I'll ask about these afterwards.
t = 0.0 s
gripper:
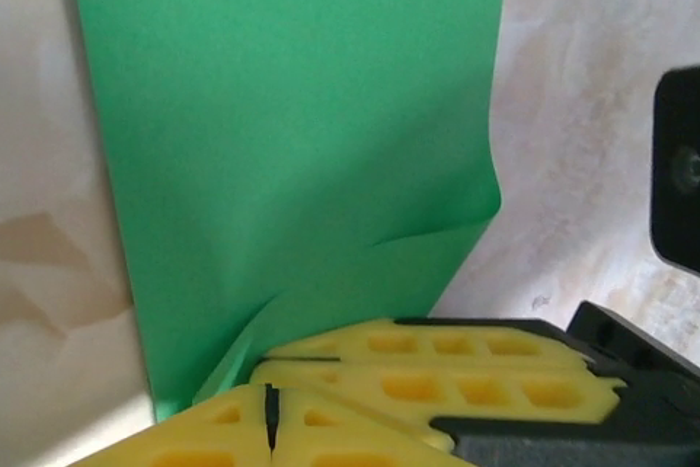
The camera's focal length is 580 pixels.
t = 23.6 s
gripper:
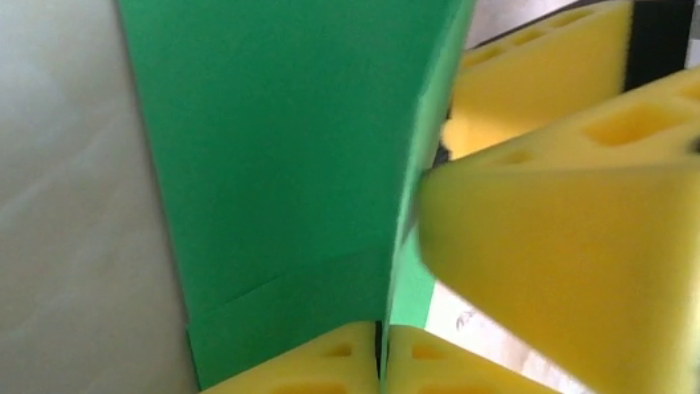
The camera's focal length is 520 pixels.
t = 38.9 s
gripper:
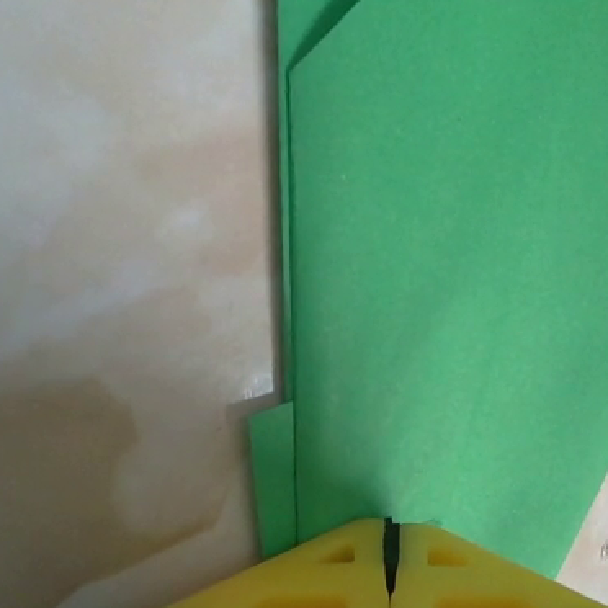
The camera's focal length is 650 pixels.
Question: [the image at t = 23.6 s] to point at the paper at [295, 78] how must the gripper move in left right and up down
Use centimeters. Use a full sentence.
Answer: The gripper is lined up with the paper at [295, 78] once it moves 1 cm left and 5 cm up.

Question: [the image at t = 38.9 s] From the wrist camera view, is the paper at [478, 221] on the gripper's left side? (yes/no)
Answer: No

